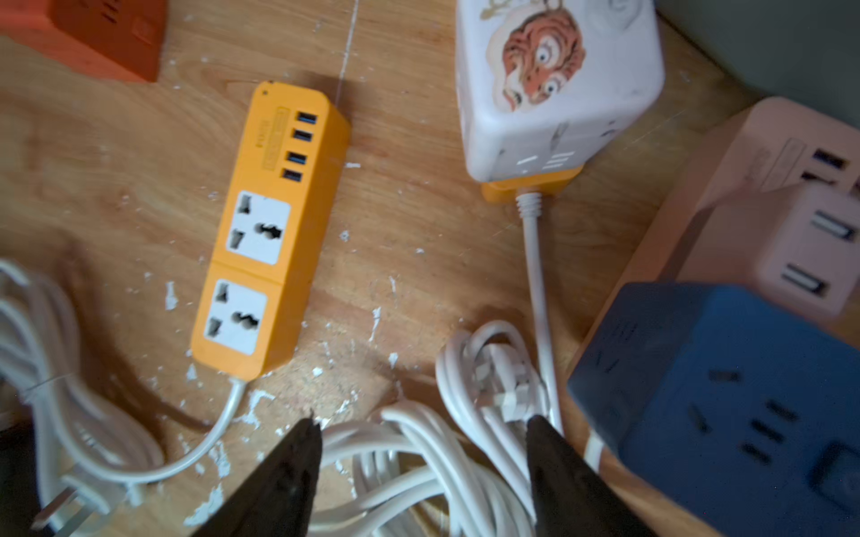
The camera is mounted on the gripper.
How long is the yellow socket strip seen at (297, 131) please? Measure in inches. Return JSON.
Answer: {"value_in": 6}
